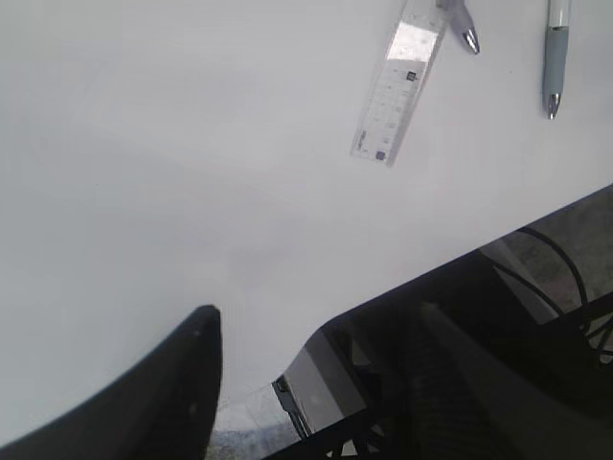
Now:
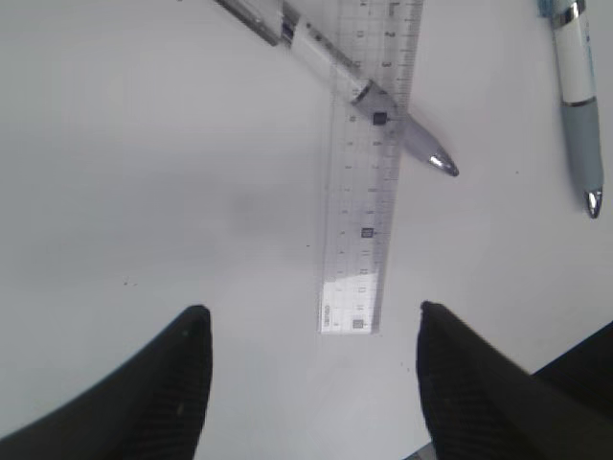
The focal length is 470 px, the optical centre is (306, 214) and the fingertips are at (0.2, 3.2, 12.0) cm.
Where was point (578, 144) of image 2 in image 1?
[552, 57]
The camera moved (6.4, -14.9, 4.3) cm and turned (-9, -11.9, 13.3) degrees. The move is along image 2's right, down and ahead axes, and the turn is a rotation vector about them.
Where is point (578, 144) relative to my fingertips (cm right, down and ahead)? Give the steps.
In image 1: (552, 57)
Lens distortion: small
With the camera's turn undone = (552, 57) rotated by (9, 11.9, -13.3) degrees = (657, -141)
Parallax in y = -141 − 144 = -285 px
Pixels from centre = -141 − 214 = -355 px
Depth = (focal length × move down − pixels from centre × move ahead) / parallax = (470 × (-14.9) − (-355) × 4.3) / (-285) = (-7003 − (-1526.5)) / (-285) = -5476.5 / (-285) = 19.2 cm
Right of the camera = (x − centre x) × depth / focal length = (578 − 306) × 19.2 / 470 = 11.1 cm
Down from the camera = (y − centre y) × depth / focal length = (144 − 214) × 19.2 / 470 = -2.9 cm
Offset = (right, down, depth) − fingertips = (11.1, -2.9, 19.2) − (0.2, 3.2, 12.0) = (10.9, -6.1, 7.2) cm
Between the fingers? no
